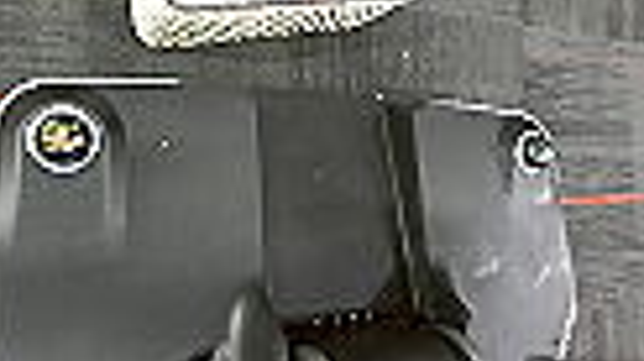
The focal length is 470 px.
I'd like the distance from the camera to the surface at (573, 206).
42.9 in
How far away does the surface at (128, 238) sit from the point where this was shot?
15.5 in
What's the camera depth reading for the surface at (206, 353)?
16.3 in
Answer this for the image: the surface at (573, 122) closer to the camera than the surface at (196, 23)?
no
